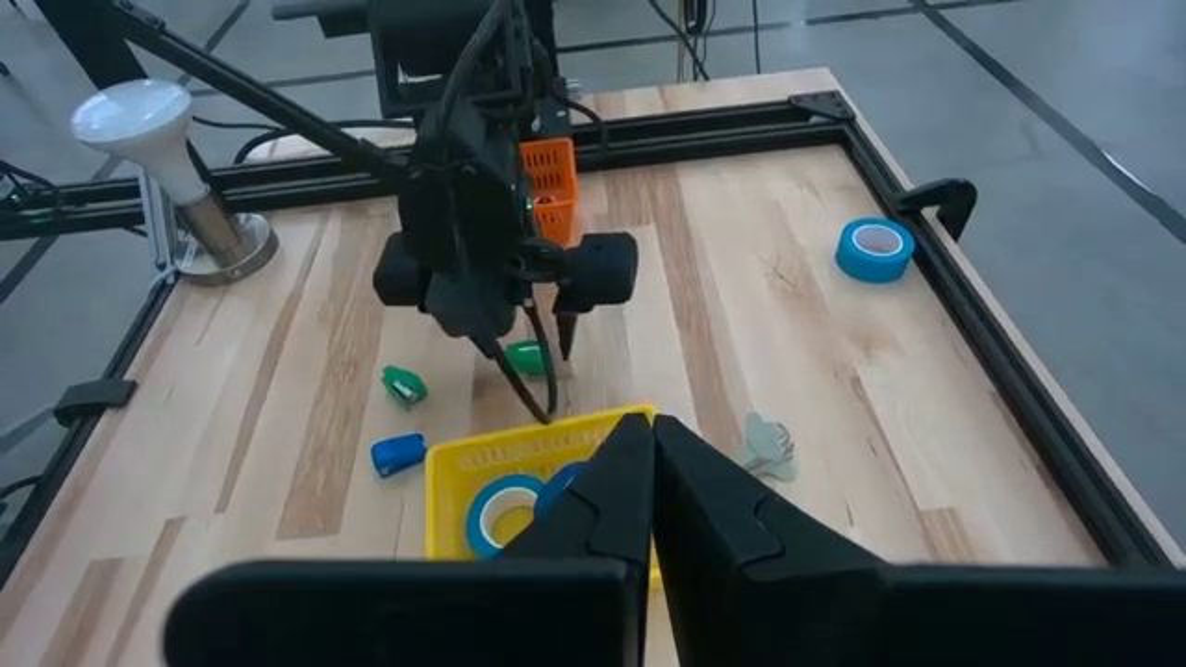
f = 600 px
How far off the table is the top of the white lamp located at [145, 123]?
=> 17.0 cm.
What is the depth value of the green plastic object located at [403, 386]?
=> 48.2 cm.
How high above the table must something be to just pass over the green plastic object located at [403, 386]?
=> 1.9 cm.
